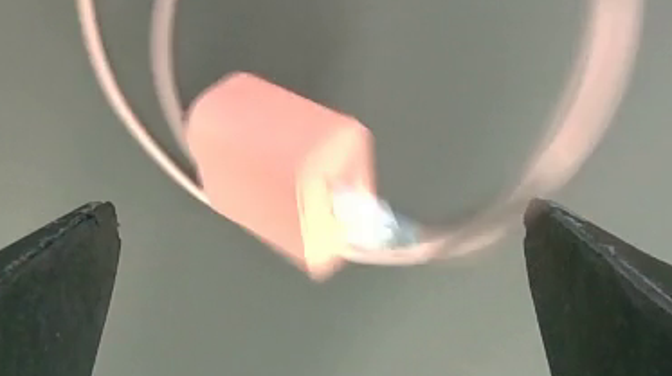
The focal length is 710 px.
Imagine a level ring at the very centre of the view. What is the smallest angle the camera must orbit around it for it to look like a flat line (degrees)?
78
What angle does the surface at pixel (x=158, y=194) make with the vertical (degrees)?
90
